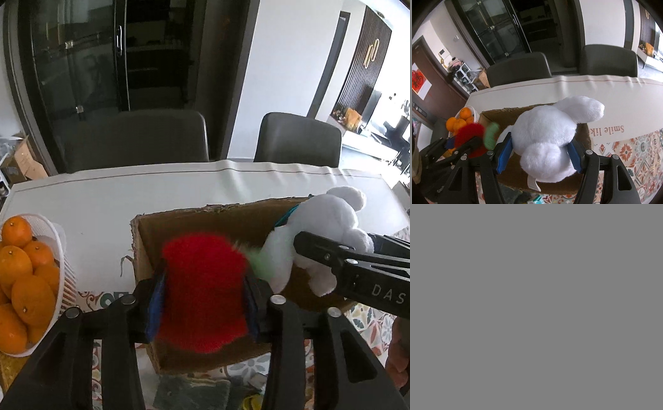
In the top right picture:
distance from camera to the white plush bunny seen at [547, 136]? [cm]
8.2
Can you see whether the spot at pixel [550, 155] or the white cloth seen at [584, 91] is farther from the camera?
white cloth seen at [584, 91]
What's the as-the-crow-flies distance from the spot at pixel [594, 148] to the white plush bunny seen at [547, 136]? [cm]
23.6
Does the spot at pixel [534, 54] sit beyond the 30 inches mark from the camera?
no
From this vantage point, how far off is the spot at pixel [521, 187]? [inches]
4.3
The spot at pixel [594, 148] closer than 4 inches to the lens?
no
